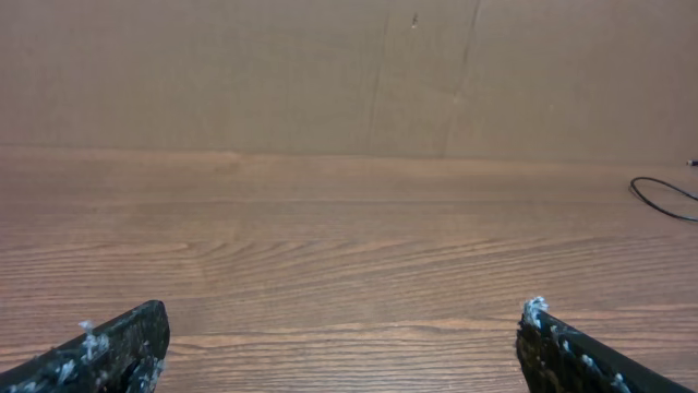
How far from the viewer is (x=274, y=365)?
266mm

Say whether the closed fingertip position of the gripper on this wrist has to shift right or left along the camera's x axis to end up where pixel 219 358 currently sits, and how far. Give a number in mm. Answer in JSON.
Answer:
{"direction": "left", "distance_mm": 98}

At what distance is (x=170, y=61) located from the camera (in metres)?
0.518

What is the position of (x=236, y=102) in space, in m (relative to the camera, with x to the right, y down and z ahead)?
(-0.181, -0.151, 0.561)

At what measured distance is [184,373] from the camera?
25.3 cm

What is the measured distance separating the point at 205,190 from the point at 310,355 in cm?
29.0

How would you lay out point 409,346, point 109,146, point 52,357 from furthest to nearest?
point 109,146 > point 409,346 > point 52,357

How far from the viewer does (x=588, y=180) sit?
642 mm

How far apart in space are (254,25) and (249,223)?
0.296 metres

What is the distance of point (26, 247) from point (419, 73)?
0.558 meters

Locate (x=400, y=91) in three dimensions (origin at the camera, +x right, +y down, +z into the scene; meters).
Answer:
(0.085, -0.178, 0.595)

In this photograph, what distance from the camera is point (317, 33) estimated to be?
0.533m

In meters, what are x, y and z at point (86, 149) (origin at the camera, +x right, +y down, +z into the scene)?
(-0.412, -0.076, 0.548)

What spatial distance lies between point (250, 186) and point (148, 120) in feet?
0.694

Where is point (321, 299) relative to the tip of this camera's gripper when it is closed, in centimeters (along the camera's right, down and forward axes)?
(-2.6, 6.1, 23.3)

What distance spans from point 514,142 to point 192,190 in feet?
1.880

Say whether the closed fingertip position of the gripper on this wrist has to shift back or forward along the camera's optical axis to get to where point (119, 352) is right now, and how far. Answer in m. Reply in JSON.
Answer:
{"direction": "back", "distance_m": 0.021}

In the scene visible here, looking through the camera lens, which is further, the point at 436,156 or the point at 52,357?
the point at 436,156

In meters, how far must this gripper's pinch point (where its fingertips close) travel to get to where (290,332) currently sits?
0.219

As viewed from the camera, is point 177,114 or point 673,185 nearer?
point 177,114

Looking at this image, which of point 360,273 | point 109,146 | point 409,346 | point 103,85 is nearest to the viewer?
point 409,346

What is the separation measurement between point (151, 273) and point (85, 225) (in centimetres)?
12.1

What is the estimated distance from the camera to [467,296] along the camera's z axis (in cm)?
35.1

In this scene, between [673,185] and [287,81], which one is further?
[673,185]

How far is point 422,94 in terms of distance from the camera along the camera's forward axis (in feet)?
1.983

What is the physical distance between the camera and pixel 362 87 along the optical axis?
58.3 cm

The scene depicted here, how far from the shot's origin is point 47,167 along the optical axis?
485mm
